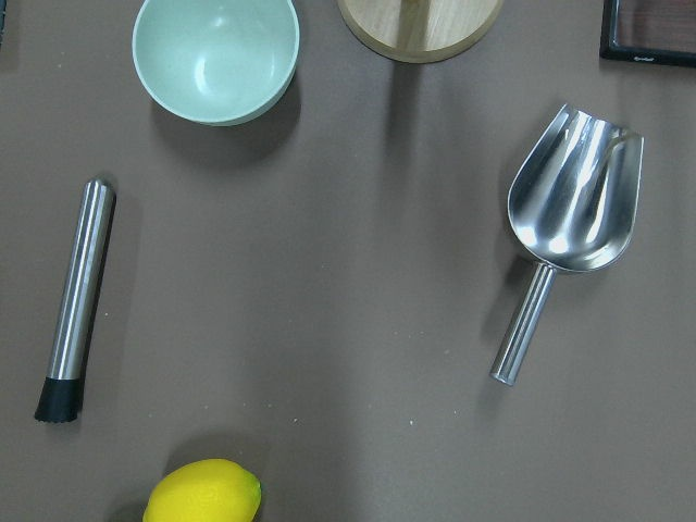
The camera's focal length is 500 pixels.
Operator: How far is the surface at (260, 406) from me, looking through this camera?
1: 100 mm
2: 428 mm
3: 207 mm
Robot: 2: 428 mm
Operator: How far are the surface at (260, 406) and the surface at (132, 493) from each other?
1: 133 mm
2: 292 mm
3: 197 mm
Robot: 1: 133 mm
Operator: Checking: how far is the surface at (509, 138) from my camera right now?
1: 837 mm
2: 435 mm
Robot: 2: 435 mm
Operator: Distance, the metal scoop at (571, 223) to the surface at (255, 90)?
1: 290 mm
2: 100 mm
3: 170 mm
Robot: 1: 290 mm
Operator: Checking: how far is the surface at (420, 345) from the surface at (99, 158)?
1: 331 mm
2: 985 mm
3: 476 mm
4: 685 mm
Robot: 1: 331 mm
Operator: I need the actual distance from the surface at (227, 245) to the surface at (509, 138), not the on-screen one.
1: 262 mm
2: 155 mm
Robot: 1: 262 mm
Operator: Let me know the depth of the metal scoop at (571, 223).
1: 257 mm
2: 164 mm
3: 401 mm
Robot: 3: 401 mm
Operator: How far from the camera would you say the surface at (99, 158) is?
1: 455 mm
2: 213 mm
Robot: 1: 455 mm
